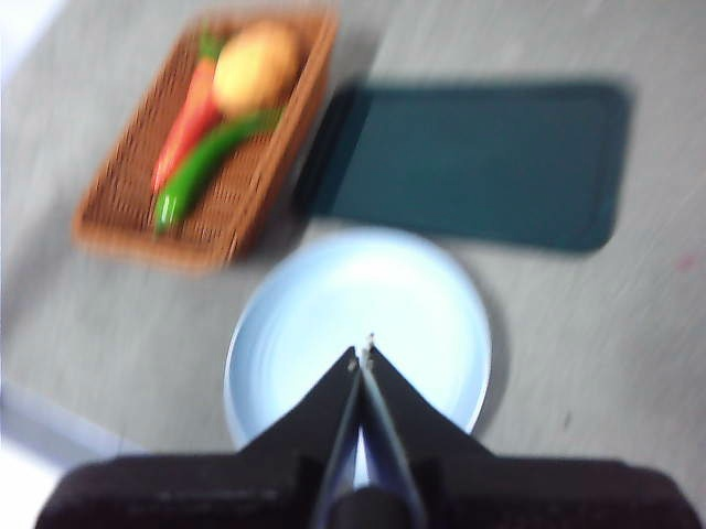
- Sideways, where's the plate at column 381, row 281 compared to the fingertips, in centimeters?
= 1.6 to the right
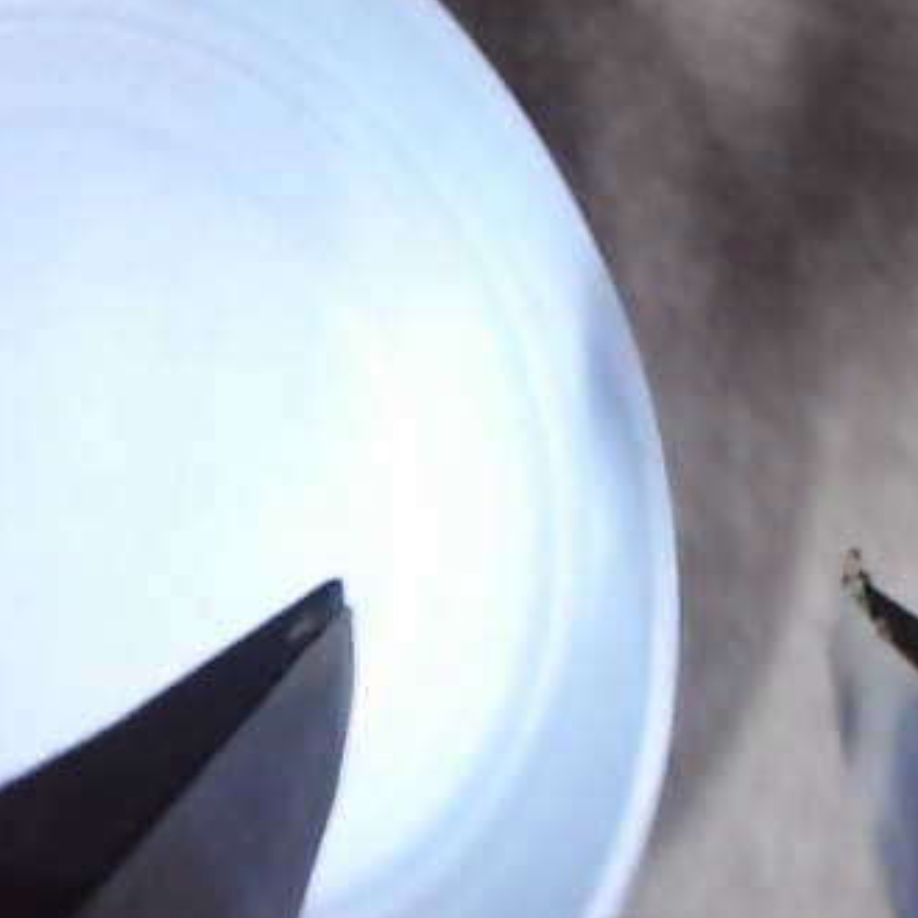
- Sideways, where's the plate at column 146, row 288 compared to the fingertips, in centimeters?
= 6.6 to the left
